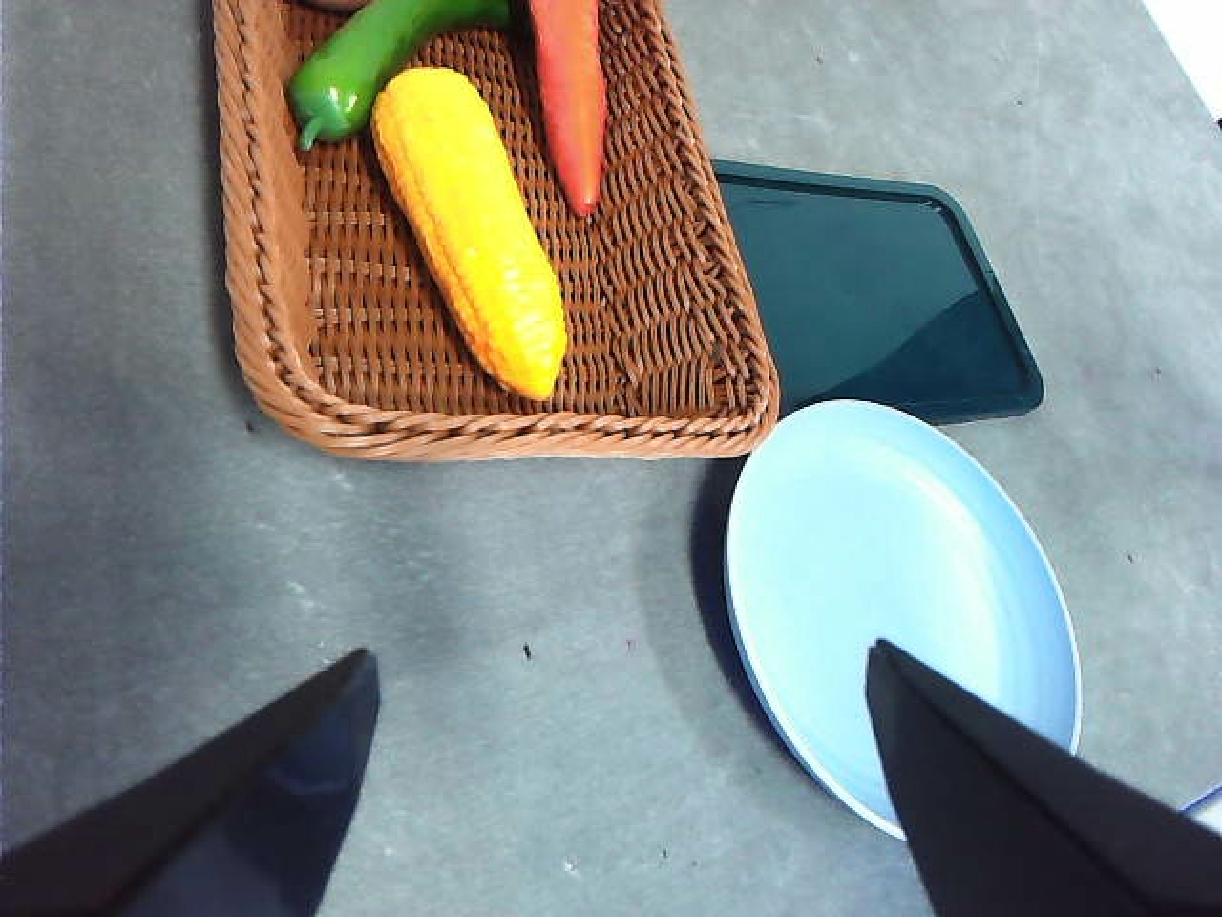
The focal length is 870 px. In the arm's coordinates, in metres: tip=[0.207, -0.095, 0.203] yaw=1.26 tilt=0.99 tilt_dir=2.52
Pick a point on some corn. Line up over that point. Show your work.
Corn: pixel (472, 230)
Going straight down, the gripper lands at: (367, 853)
Gap right in the picture ~ -0.007 m (measured in the arm's xy plane; from this camera angle, the point appears right of the landing spot)
Gap up in the picture ~ 0.198 m
Picture right, in the arm's axes = (cos(yaw), sin(yaw)) = (cos(1.26), sin(1.26)) = (0.306, 0.952)
Picture up, in the arm's axes = (-sin(yaw), cos(yaw)) = (-0.952, 0.306)
Move = gap right * picture right + gap up * picture up = -0.007 * (0.306, 0.952) + 0.198 * (-0.952, 0.306) = (-0.191, 0.054) m
Goal = tip + move = (0.207, -0.095) + (-0.191, 0.054) = (0.016, -0.041) m
Length of the move = sqrt((-0.191)**2 + 0.054**2) = 0.198 m
Already lined up (within 0.02 m)? 0.198 >= 0.02, so no
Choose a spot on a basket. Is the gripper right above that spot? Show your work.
Basket: pixel (270, 325)
Going straight down, the gripper lands at: (367, 853)
Gap right in the picture ~ -0.063 m
Gap up in the picture ~ 0.127 m
Picture right, in the arm's axes = (cos(yaw), sin(yaw)) = (cos(1.26), sin(1.26)) = (0.306, 0.952)
Picture up, in the arm's axes = (-sin(yaw), cos(yaw)) = (-0.952, 0.306)
Move = gap right * picture right + gap up * picture up = -0.063 * (0.306, 0.952) + 0.127 * (-0.952, 0.306) = (-0.140, -0.021) m
Goal = tip + move = (0.207, -0.095) + (-0.140, -0.021) = (0.067, -0.116) m
Length of the move = sqrt((-0.140)**2 + (-0.021)**2) = 0.142 m
Lined up (within 0.02 m)? 0.142 >= 0.02, so no
